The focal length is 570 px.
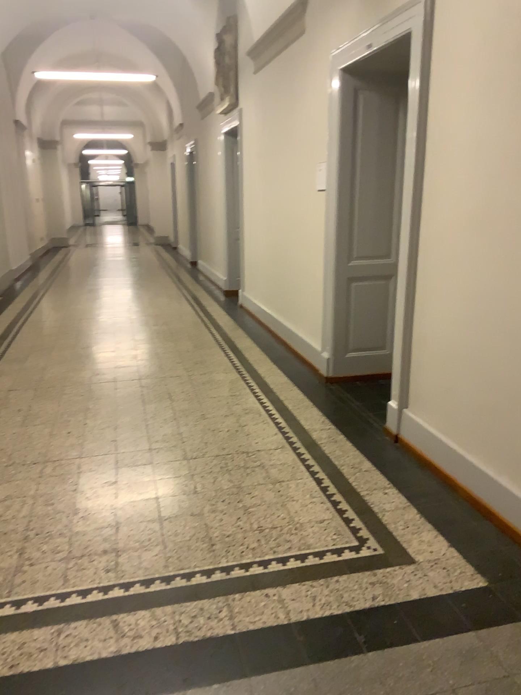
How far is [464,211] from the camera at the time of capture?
284 cm

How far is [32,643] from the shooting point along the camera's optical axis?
1.96m

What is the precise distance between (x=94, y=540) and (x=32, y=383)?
2415mm

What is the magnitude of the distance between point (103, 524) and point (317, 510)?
3.32ft

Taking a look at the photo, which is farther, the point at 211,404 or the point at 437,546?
the point at 211,404

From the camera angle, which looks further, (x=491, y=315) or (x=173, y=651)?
(x=491, y=315)

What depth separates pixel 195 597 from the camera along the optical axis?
218cm

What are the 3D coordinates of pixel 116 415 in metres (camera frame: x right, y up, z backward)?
(-0.98, -0.52, -3.96)

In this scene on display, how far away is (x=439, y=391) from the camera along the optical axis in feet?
10.5

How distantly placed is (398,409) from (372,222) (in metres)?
1.62

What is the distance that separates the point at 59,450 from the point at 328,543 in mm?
1778

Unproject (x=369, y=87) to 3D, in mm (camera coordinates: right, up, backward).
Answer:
(798, 1840, -4180)

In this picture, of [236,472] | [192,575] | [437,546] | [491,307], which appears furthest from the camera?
[236,472]

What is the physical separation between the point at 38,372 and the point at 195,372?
4.41ft

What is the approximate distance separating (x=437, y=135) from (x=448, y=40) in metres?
0.45

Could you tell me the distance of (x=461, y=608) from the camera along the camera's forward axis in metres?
2.10

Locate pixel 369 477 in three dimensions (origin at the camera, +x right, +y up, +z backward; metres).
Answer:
(0.59, -0.74, -3.08)

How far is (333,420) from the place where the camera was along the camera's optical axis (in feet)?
12.7

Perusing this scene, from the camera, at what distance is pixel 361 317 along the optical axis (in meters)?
4.62

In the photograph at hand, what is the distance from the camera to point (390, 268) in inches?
183

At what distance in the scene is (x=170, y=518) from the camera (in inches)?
107

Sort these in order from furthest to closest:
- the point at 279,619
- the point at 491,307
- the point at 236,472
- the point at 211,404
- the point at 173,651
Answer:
1. the point at 211,404
2. the point at 236,472
3. the point at 491,307
4. the point at 279,619
5. the point at 173,651

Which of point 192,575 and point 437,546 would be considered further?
point 437,546
